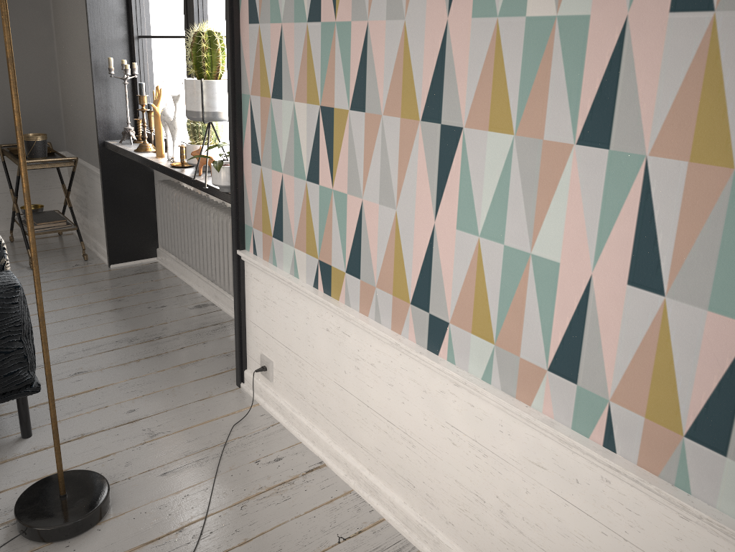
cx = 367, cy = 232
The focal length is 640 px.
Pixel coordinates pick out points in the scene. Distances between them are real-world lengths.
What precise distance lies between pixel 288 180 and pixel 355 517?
1085 mm

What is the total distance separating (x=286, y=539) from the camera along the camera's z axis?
1.83 metres

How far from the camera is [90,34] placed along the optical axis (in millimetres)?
3602

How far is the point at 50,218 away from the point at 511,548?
3613 millimetres

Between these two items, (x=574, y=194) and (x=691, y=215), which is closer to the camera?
(x=691, y=215)

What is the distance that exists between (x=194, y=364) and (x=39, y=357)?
698 millimetres

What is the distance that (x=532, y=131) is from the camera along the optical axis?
1322 mm

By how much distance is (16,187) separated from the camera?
12.9 feet

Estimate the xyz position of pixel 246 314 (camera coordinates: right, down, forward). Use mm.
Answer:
(-486, 329, 2550)

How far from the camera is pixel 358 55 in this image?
175 cm

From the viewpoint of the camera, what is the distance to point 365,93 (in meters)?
1.74

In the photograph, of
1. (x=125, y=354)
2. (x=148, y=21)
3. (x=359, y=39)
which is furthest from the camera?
(x=148, y=21)

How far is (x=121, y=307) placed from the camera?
3.40m

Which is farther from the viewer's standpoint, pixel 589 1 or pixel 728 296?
pixel 589 1

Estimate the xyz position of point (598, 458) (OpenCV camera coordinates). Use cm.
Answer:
(46, 45, 127)

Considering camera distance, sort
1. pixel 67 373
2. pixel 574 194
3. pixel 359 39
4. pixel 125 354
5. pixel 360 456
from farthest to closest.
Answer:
1. pixel 125 354
2. pixel 67 373
3. pixel 360 456
4. pixel 359 39
5. pixel 574 194

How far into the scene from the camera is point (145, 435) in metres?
2.29

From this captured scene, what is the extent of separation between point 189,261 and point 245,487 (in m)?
1.67

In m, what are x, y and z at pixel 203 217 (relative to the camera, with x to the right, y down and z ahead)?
(-0.83, -0.08, 3.22)

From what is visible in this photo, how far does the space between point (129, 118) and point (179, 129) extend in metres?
0.95

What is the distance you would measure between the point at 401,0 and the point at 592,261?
2.62 ft

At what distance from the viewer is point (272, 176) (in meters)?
2.23

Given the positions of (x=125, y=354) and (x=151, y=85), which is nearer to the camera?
(x=125, y=354)
